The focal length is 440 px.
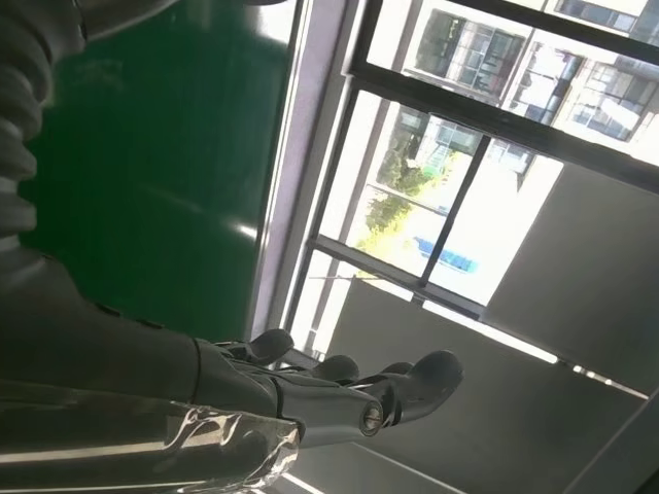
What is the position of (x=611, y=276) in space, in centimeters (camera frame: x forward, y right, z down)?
(254.3, 165.6, 17.2)

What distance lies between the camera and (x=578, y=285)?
262.6cm

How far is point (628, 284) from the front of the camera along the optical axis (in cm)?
251.8

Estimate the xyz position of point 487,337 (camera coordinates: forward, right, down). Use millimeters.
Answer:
(2903, 1050, 598)

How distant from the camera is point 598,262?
100.56 inches

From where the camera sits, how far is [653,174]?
7.811ft

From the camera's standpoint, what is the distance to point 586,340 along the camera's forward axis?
268.1 cm

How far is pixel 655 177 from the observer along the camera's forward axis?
2.381 meters

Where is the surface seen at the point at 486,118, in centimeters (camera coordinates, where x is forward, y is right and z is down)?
(267.7, 95.8, -78.1)

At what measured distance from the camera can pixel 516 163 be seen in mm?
2687

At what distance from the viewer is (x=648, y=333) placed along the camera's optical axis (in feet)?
8.331

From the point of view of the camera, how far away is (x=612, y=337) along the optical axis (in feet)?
8.597
